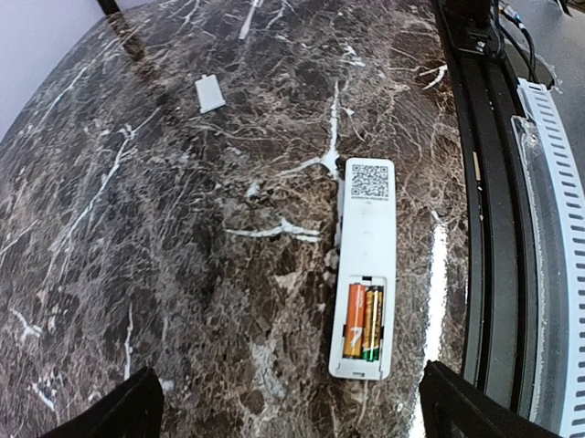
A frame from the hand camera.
Getting the TCP in line with the black rail at pixel x=493, y=228 takes 15.2 centimeters right and 0.0 centimeters up.
The forward offset of the black rail at pixel x=493, y=228 from the gripper's fingertips along the tool axis is 11.8 centimeters.
The camera sees the white remote control at pixel x=366, y=265 at a depth of 18.5 centimeters.
